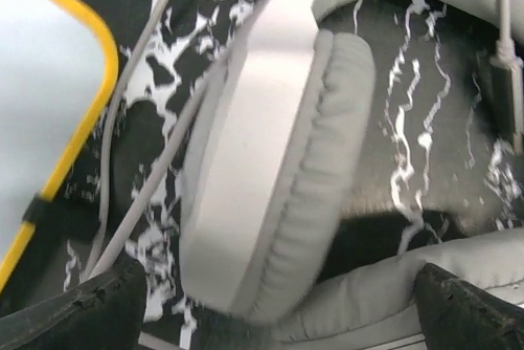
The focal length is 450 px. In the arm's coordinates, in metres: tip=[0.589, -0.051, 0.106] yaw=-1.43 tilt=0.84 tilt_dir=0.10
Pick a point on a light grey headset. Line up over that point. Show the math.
Light grey headset: at (278, 129)
Where the gripper would land: (280, 270)
Offset right in the image ≈ -0.001 m
Offset up in the image ≈ 0.044 m
Image right, in the arm's axes = (cos(yaw), sin(yaw)) = (cos(-1.43), sin(-1.43)) = (0.140, -0.990)
Image up, in the arm's axes = (-sin(yaw), cos(yaw)) = (0.990, 0.140)
Move = offset right × image right + offset up × image up = -0.001 × (0.140, -0.990) + 0.044 × (0.990, 0.140) = (0.043, 0.007) m
Target = tip + move = (0.589, -0.051) + (0.043, 0.007) = (0.632, -0.044) m
Length of the move = √(0.043² + 0.007²) = 0.044 m
Already lined up (within 0.02 m)? 0.044 ≥ 0.02, so no
